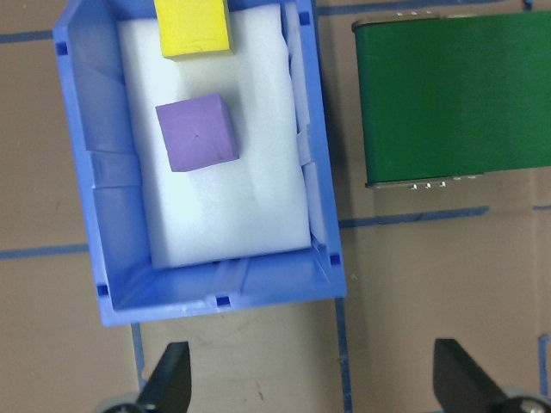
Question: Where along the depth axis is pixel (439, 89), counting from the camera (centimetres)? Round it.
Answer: About 38 centimetres

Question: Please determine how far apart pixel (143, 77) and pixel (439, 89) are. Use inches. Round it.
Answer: About 12 inches

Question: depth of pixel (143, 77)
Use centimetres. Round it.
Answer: About 41 centimetres

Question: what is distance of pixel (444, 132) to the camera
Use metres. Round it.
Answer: About 0.39 metres

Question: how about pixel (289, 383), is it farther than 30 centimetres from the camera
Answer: Yes

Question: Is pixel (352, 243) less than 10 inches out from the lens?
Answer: No

